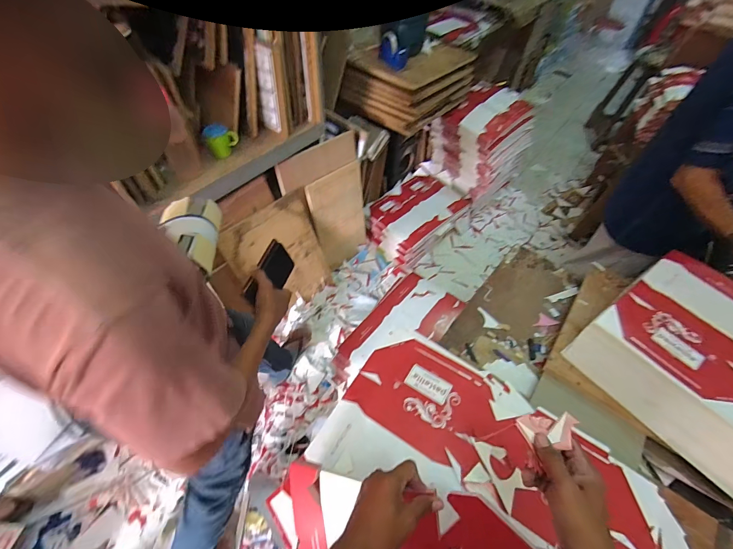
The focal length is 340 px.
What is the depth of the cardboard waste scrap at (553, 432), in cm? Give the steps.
Edges: (516, 422), (572, 433)
Real span ≈ 7.4 cm
Span in the image = √((572 − 516)² + (433 − 422)²) = 57 px
Distance from the camera = focal length × real span ÷ span in the image = 340 × 7.4 ÷ 57 = 44.1 cm
